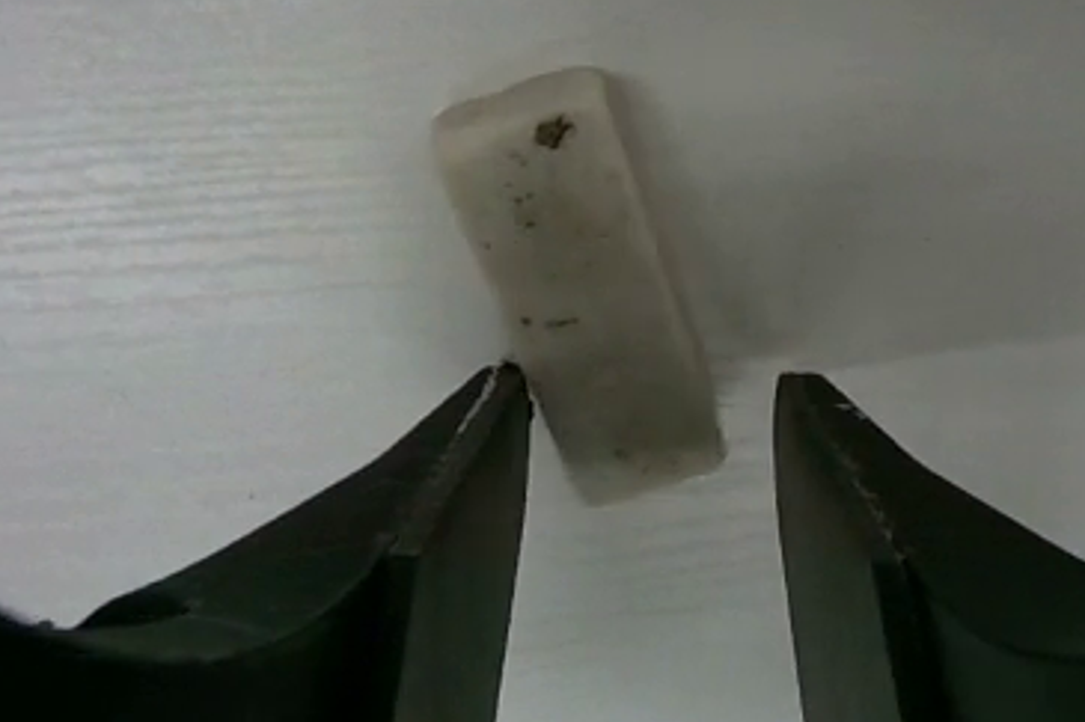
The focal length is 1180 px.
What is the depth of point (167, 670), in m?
0.055
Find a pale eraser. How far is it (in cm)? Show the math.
Position in the image: (533, 161)
Opposite edges: (502, 315), (665, 258)
Apparent size = √((665 - 502)² + (315 - 258)²) = 173 px
Real size ≈ 2.0 cm
Distance = focal length · real size / apparent size = 1180 · 2.0 / 173 = 13.6 cm
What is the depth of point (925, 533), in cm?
9.1
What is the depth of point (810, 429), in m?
0.124
